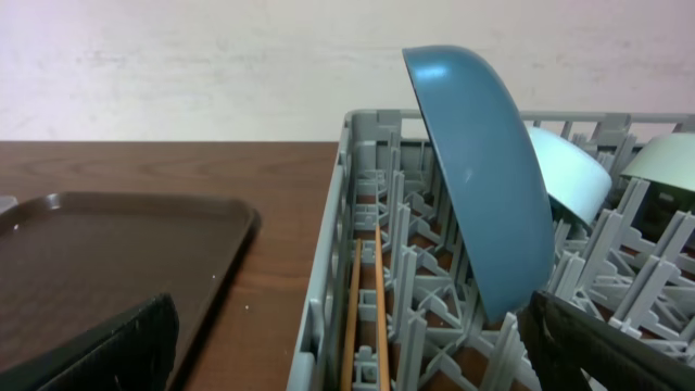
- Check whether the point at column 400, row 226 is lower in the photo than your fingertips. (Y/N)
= N.
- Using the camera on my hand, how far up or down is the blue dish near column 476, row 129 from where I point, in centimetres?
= up 3
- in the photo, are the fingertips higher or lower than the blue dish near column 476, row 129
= Lower.
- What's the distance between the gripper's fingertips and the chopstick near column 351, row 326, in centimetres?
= 18
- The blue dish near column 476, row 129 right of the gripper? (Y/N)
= Y.
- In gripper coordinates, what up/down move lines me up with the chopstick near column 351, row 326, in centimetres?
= down 13
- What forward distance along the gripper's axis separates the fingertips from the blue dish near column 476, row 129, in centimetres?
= 10
